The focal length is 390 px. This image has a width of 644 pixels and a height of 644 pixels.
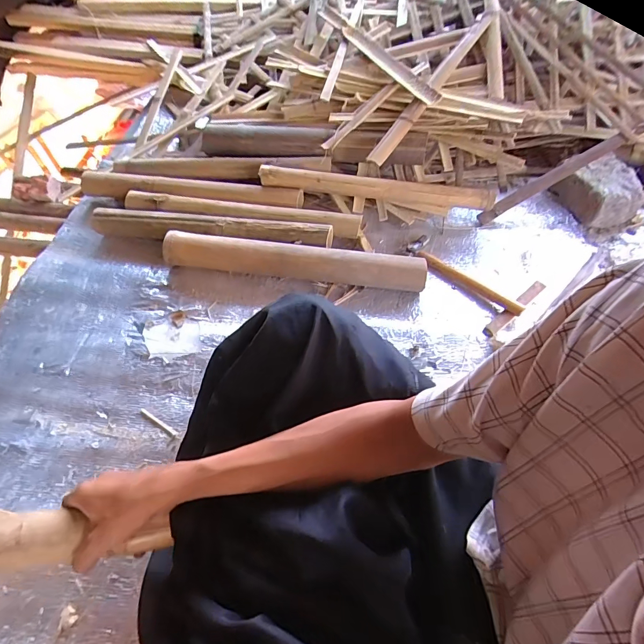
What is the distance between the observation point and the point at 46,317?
2.414 ft

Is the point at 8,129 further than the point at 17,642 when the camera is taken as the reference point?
Yes

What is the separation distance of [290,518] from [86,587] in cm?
33.5

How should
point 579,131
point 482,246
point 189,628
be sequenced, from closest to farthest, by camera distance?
point 189,628
point 482,246
point 579,131

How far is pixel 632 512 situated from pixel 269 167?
819 millimetres

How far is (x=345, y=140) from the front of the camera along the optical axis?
86.6cm

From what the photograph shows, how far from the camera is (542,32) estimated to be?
101.9cm

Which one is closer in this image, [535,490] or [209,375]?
[535,490]

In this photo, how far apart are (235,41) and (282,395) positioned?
3.817ft

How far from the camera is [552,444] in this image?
0.981 ft

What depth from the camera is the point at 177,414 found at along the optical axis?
65.3cm

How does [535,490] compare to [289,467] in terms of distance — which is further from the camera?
[289,467]

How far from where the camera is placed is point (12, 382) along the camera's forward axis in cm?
66.5

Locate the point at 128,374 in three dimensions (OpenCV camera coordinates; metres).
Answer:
(-0.335, 0.090, 0.679)

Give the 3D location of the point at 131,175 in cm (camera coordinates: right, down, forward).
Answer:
(-43.8, -33.7, 89.1)

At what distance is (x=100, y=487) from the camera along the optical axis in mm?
439

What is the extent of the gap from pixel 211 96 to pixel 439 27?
0.635 metres

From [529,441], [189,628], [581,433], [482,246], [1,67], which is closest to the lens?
[581,433]

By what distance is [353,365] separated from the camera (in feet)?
1.604

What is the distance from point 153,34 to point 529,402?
152.3cm

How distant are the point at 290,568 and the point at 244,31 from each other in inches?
54.62

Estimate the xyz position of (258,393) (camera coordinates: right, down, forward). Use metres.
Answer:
(-0.080, 0.089, 0.491)

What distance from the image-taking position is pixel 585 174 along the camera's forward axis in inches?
36.43
